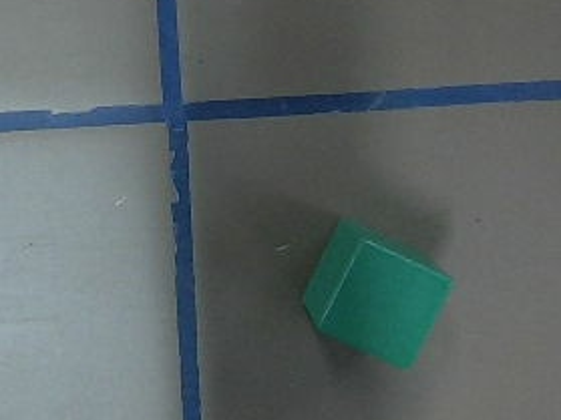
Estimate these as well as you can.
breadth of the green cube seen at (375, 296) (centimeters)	6
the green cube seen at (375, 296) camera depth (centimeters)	44
